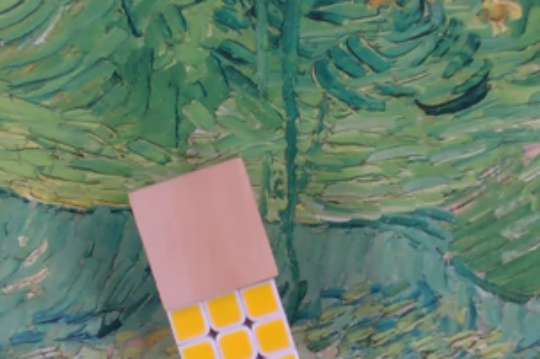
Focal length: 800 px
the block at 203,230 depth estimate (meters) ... 0.391
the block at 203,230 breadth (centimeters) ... 5.8
